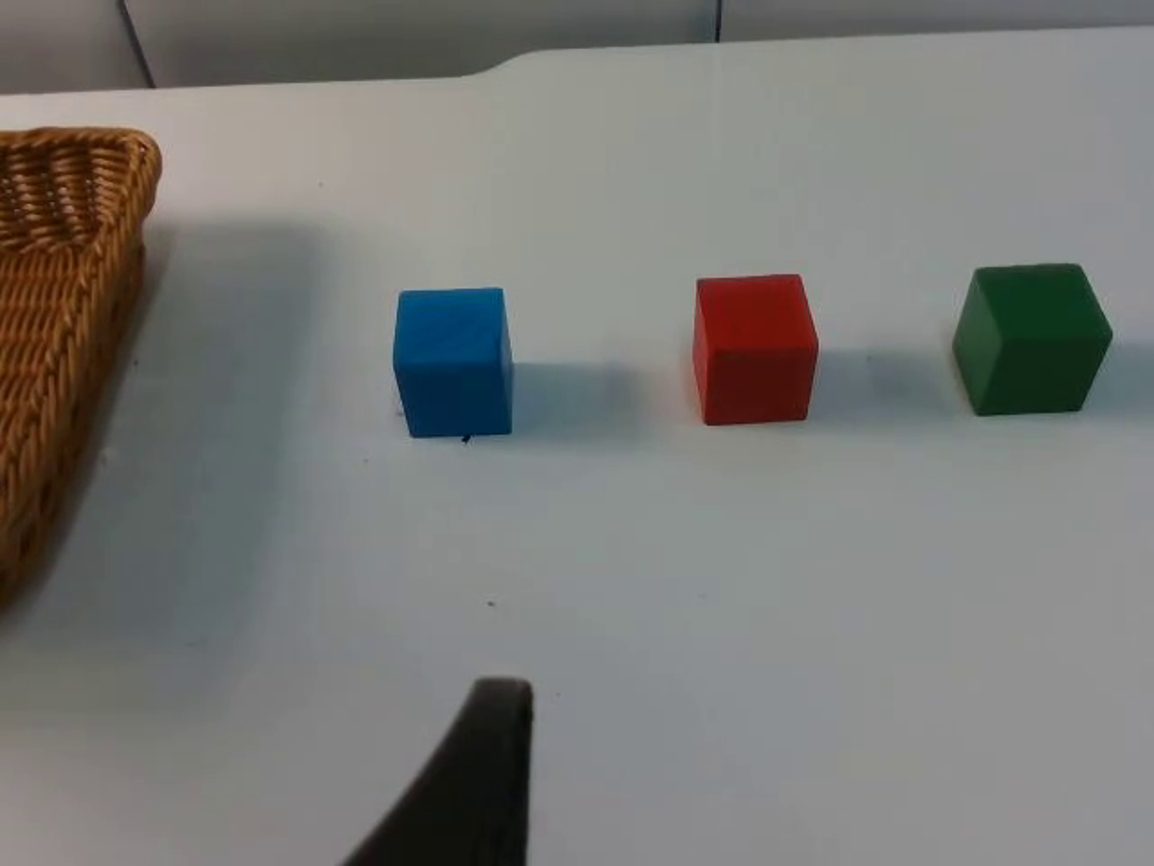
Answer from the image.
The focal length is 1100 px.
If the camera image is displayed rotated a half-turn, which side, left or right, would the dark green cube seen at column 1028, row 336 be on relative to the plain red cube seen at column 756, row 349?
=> left
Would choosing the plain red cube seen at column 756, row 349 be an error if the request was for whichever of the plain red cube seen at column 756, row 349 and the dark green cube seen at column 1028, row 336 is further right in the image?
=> yes
